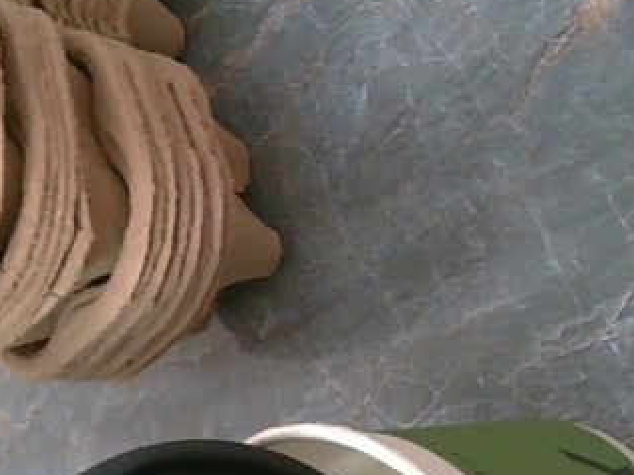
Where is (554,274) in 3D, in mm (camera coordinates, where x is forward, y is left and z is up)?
(230, -68, -11)

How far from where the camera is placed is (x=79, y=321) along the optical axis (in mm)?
236

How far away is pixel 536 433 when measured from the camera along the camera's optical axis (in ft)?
0.62

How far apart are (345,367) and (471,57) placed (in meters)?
0.11

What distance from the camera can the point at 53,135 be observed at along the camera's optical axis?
206mm

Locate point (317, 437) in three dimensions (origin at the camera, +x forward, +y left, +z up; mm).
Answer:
(142, 0, -37)

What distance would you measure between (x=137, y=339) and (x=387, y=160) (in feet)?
0.33

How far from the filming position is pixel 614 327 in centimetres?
21.7

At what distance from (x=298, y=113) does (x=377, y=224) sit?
5.6 centimetres

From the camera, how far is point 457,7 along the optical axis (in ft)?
0.83

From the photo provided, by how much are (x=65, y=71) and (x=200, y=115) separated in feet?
0.15

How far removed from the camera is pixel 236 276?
10.94 inches

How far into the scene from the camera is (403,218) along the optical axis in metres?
0.26

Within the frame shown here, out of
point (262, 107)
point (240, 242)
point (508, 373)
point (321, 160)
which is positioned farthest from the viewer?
point (262, 107)

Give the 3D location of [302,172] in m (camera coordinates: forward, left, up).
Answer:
(0.294, 0.006, 0.024)

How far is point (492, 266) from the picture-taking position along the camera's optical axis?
0.24m

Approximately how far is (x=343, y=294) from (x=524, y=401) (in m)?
0.07

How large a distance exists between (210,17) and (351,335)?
0.15 metres

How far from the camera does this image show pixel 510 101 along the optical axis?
0.791 ft

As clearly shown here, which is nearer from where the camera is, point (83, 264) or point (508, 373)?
point (83, 264)

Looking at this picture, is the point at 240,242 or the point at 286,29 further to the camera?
the point at 286,29

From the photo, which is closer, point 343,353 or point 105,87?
point 105,87

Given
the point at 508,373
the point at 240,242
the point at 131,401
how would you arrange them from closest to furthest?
the point at 508,373 < the point at 240,242 < the point at 131,401
